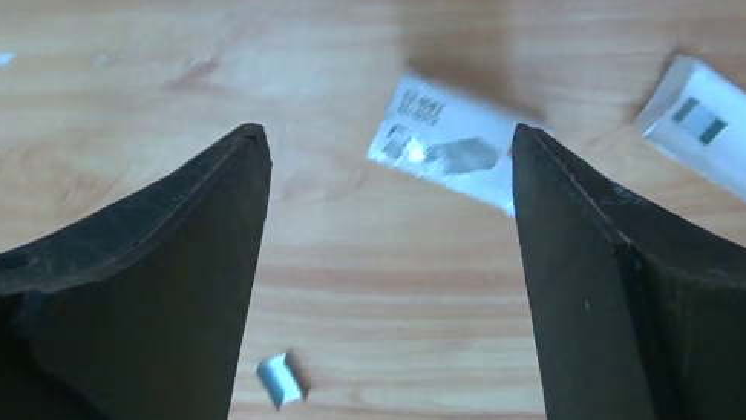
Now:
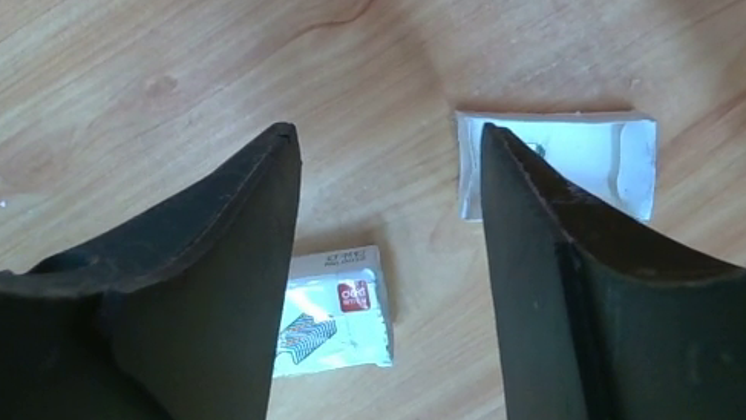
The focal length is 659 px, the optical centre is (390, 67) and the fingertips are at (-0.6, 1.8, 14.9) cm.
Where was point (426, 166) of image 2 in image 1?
[625, 83]
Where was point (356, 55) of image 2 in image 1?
out of view
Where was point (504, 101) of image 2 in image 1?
[721, 69]
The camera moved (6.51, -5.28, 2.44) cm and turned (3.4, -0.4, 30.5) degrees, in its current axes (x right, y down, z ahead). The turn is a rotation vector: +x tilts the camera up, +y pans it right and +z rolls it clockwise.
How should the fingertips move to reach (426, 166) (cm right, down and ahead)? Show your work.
In image 1: (625, 83)
Lens distortion: small
Without the rotation = (625, 83) rotated by (-3.4, 0.4, -30.5) degrees = (615, -2)
Parallax in x = 615 − 426 = 189 px
Pixels from centre = 615 − 390 = 225 px
Depth = (focal length × move right − pixels from centre × move ahead) ÷ parallax = (659 × 6.51 − 225 × 2.44) ÷ 189 = (4290.09 − 549) ÷ 189 = 3741.09 ÷ 189 = 19.8 cm
Right of the camera = (x − centre x) × depth ÷ focal length = (426 − 390) × 19.8 ÷ 659 = 1.1 cm
Down from the camera = (y − centre y) × depth ÷ focal length = (166 − 67) × 19.8 ÷ 659 = 3.0 cm
From the fingertips = (right, down, depth) − fingertips = (1.1, 3.0, 19.8) − (-0.6, 1.8, 14.9) = (1.7, 1.2, 4.9) cm
Would the fingertips close on that exact spot? no
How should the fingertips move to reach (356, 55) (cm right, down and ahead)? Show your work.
In image 1: out of view, so can't triangulate
Depth ≈ 19.3 cm
Right of the camera = (x − centre x) × depth ÷ focal length = (356 − 390) × 19.3 ÷ 659 = -1.0 cm
Down from the camera = (y − centre y) × depth ÷ focal length = (55 − 67) × 19.3 ÷ 659 = -0.4 cm
From the fingertips = (right, down, depth) − fingertips = (-1.0, -0.4, 19.3) − (-0.6, 1.8, 14.9) = (-0.4, -2.2, 4.4) cm
Would the fingertips close on that exact spot? no
